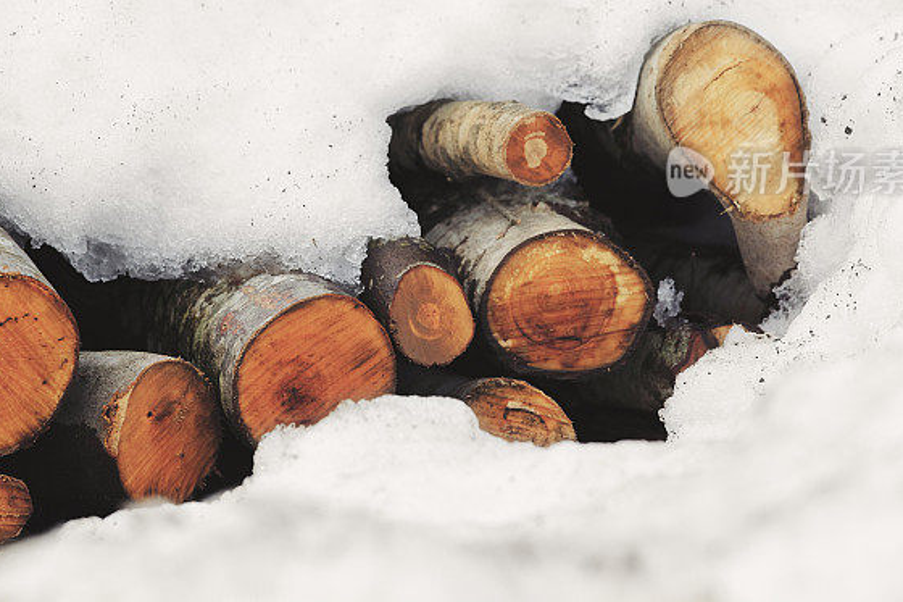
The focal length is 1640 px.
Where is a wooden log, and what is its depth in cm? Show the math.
Position in the image: (266, 342)
Endpoints: (121, 307), (392, 375)
Size in pixels = sqrt((392 - 121)^2 + (375 - 307)^2) = 279 px
Real size ≈ 19.9 cm
Depth = focal length * real size / size in pixels = 1640 * 19.9 / 279 = 117.0 cm
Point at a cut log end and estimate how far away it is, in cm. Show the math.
Position in the image: (737, 115)
Endpoints: (697, 28), (784, 215)
Size in pixels = sqrt((784 - 697)^2 + (215 - 28)^2) = 206 px
Real size ≈ 15.7 cm
Depth = focal length * real size / size in pixels = 1640 * 15.7 / 206 = 125.0 cm
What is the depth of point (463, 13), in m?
1.315
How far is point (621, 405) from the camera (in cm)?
135.0
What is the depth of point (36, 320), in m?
1.116
